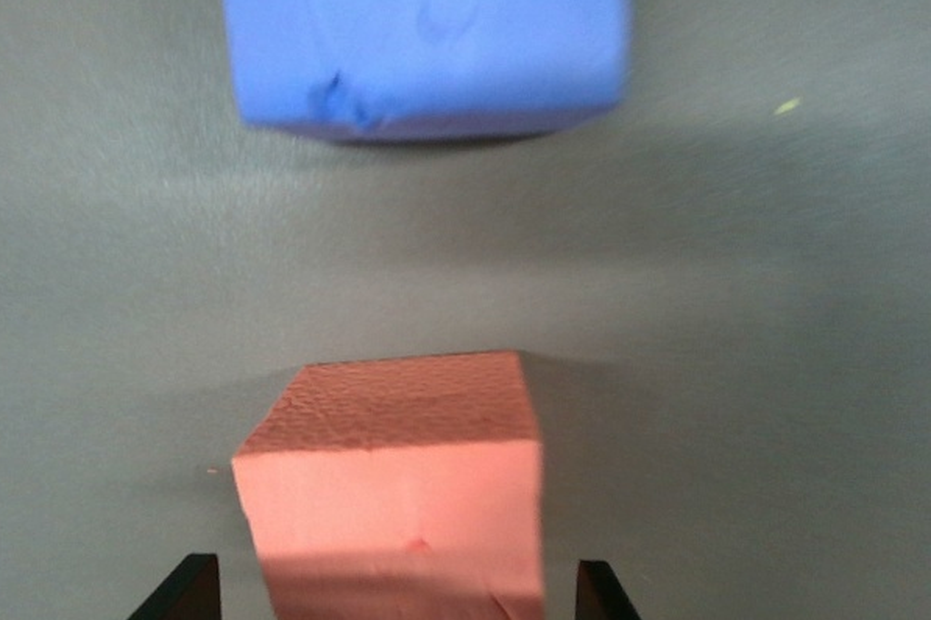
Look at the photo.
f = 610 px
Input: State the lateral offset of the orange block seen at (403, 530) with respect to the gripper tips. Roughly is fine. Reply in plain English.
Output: Roughly 4 millimetres right.
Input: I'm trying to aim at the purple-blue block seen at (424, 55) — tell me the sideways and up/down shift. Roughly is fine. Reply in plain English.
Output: 9 millimetres right and 116 millimetres up to line up with the purple-blue block seen at (424, 55).
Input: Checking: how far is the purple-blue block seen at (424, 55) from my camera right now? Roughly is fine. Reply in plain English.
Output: 93 millimetres from the camera.
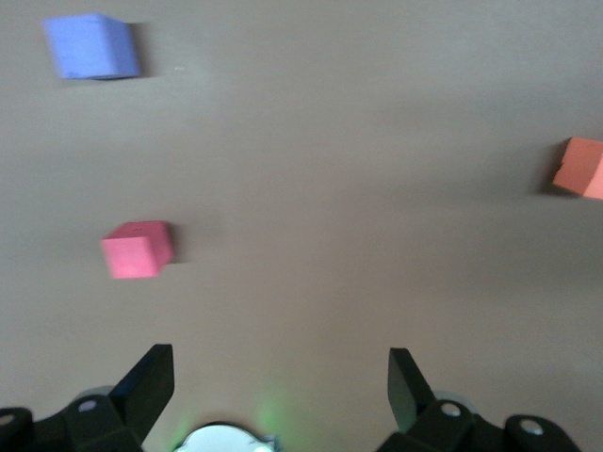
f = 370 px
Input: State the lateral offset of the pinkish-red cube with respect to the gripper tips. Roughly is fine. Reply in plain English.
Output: Roughly 207 millimetres left.
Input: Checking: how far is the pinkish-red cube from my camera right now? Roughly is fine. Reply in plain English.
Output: 476 millimetres from the camera.
